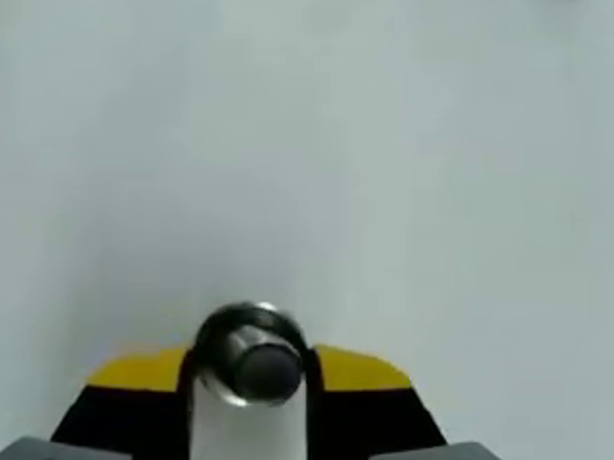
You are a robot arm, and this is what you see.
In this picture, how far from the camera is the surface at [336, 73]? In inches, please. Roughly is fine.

The depth is 8 inches.

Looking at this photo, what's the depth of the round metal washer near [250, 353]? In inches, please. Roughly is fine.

That's 4 inches.

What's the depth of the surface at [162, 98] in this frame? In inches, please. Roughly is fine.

7 inches.

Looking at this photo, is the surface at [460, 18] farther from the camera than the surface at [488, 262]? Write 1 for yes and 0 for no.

1

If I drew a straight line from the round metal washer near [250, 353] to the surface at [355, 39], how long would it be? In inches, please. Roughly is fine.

About 7 inches apart.

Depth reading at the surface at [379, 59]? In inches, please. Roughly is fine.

Roughly 8 inches.

